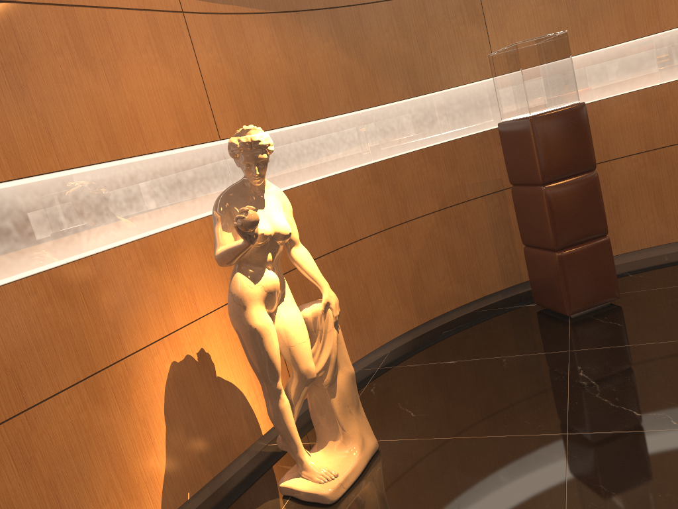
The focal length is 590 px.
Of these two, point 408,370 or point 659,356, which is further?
point 408,370

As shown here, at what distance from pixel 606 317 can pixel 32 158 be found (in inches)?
146

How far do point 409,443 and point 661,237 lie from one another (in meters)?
3.29

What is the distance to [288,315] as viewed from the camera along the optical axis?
2898 millimetres

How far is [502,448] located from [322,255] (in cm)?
180

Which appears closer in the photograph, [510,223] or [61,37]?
[61,37]

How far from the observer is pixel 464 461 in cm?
290

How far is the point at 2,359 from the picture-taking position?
7.75 feet

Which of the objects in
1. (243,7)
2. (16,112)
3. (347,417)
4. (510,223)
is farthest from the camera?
(510,223)

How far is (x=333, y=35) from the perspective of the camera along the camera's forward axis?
4.24 meters

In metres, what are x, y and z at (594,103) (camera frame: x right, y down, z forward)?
(2.14, -1.27, 4.93)

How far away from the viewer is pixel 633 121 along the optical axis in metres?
4.93

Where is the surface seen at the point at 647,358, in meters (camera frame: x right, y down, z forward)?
(1.81, 0.61, 3.44)

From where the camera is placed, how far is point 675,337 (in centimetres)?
361

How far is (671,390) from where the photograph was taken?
3040mm

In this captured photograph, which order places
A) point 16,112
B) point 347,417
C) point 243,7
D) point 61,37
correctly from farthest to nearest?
point 243,7, point 347,417, point 61,37, point 16,112

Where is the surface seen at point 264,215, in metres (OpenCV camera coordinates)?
(-0.35, -0.19, 2.77)

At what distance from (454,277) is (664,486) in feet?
8.64

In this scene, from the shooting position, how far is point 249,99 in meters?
3.74

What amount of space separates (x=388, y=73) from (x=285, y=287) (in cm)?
230

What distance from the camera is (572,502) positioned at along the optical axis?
2.42m

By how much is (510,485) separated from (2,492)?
211 centimetres

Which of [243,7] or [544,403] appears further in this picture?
[243,7]
